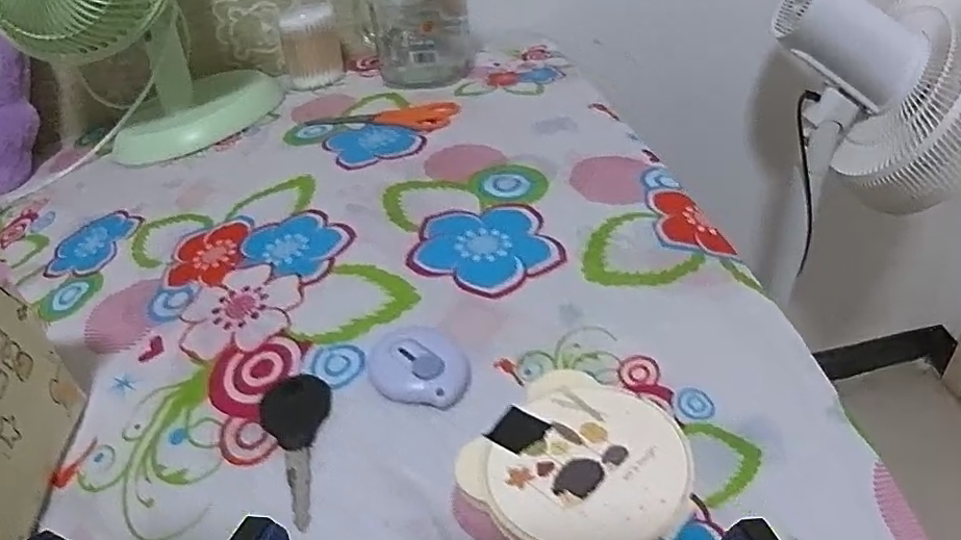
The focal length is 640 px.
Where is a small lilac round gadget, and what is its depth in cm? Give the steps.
Location: (420, 369)
Edges: (367, 358), (470, 374)
Apparent span = √((470 - 367)² + (374 - 358)²) = 104 px
Actual span ≈ 4.4 cm
Distance = focal length × actual span / apparent span = 640 × 4.4 / 104 = 27.1 cm
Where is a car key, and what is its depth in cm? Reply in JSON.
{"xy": [297, 423], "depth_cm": 24.6}
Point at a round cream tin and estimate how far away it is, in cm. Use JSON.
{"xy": [576, 476], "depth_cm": 21.3}
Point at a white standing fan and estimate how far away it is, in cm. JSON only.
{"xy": [904, 91], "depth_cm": 52.1}
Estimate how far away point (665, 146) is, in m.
0.76
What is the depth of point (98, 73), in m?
0.55
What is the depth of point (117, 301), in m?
0.33
